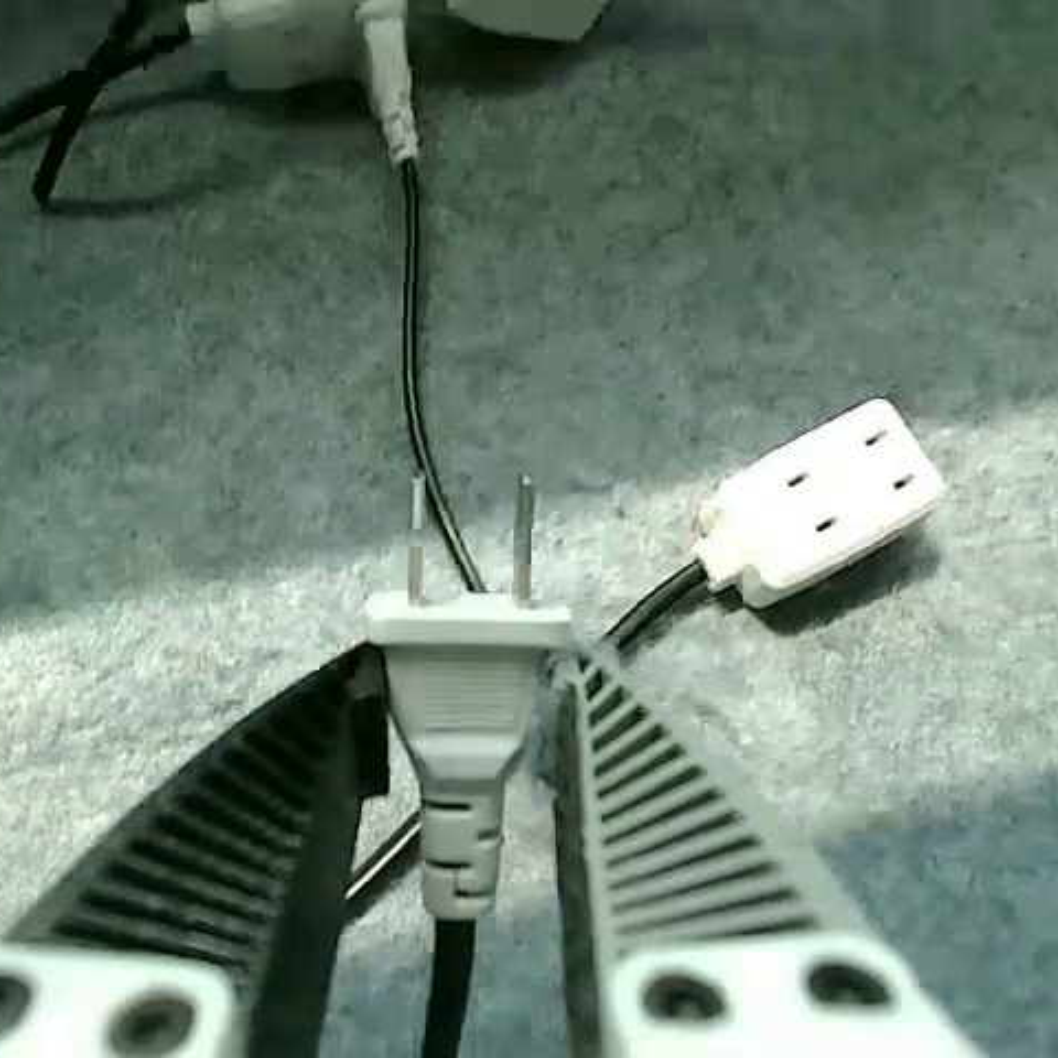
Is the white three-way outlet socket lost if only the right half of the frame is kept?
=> No
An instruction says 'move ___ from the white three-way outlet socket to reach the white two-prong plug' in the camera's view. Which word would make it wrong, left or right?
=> Right
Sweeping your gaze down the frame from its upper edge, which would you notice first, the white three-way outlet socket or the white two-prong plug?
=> The white three-way outlet socket
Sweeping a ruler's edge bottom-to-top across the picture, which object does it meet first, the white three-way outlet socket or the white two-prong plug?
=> The white two-prong plug
